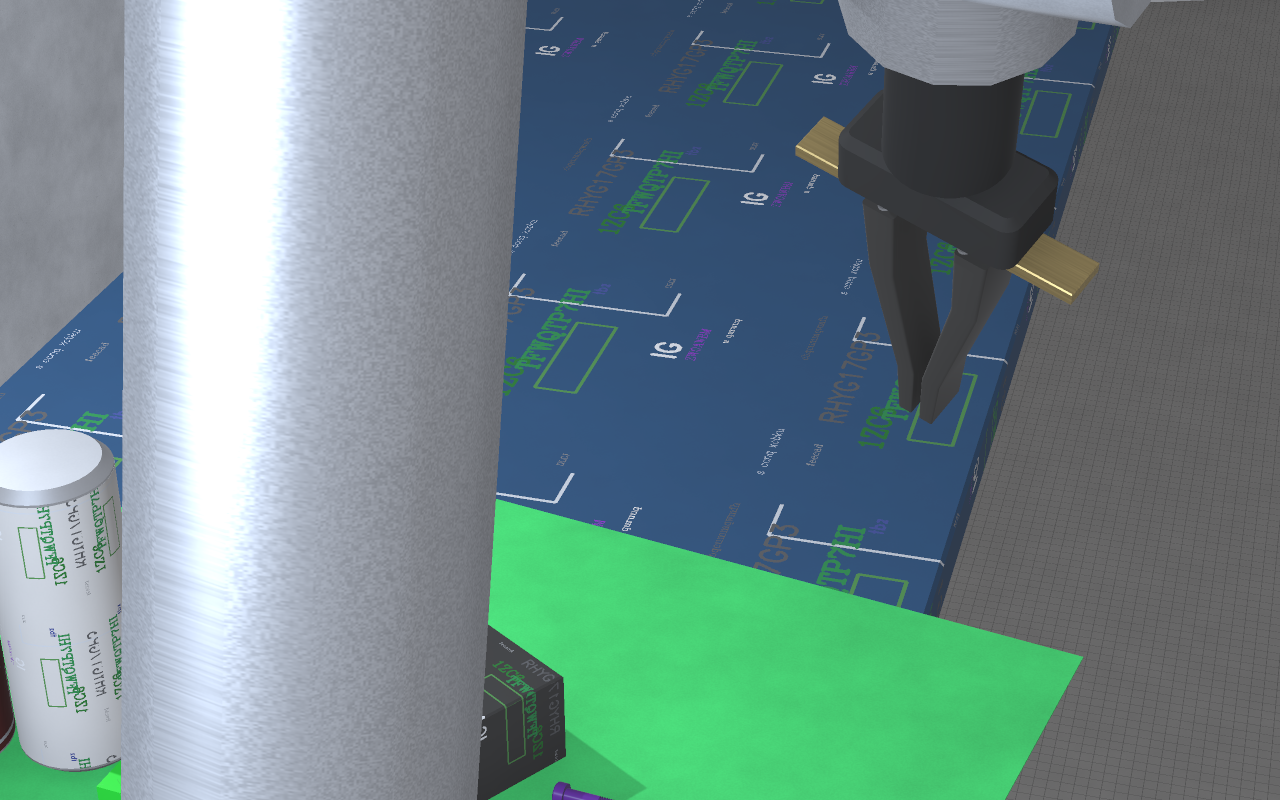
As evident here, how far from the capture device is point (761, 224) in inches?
53.56

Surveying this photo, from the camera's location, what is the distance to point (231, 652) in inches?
18.05

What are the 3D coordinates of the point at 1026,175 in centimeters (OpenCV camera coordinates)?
(13.3, -7.7, 79.3)

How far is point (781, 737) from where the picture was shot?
943mm

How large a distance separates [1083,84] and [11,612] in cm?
89.7

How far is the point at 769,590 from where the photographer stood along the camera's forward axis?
1034mm

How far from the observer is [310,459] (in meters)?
0.44

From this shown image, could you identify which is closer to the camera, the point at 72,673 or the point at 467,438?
the point at 467,438

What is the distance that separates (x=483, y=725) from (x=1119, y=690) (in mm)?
1695

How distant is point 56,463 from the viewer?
2.877ft

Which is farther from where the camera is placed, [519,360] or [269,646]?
[519,360]

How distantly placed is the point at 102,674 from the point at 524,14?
526mm

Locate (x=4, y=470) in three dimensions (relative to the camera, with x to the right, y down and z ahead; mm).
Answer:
(-241, 27, 873)

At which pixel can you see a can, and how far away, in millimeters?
(62, 597), 881 millimeters

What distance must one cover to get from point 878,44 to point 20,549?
1.254 ft

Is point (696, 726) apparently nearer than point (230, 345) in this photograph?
No

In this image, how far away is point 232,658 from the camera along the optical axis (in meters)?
0.46

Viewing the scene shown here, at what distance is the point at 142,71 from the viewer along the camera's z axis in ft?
1.43
